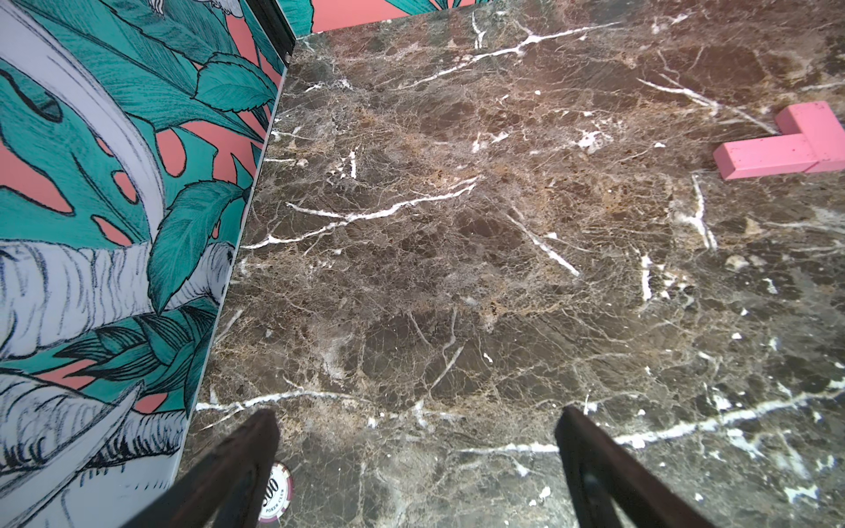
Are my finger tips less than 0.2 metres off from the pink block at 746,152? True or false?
False

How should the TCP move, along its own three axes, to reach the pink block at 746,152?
Right: 0.296 metres / up: 0.046 metres / forward: 0.211 metres

